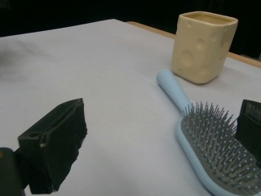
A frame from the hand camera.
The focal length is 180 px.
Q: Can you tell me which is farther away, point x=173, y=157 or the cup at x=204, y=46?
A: the cup at x=204, y=46
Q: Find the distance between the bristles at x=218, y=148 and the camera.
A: 18.0 cm
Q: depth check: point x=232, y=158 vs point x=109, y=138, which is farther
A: point x=109, y=138
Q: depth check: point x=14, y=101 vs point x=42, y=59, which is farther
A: point x=42, y=59
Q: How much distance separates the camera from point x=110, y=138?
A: 22.4 cm
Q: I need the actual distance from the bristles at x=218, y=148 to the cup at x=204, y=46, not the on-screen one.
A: 17.0 cm
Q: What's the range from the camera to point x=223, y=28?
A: 25.8 cm
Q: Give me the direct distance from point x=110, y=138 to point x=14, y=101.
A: 16.8 cm
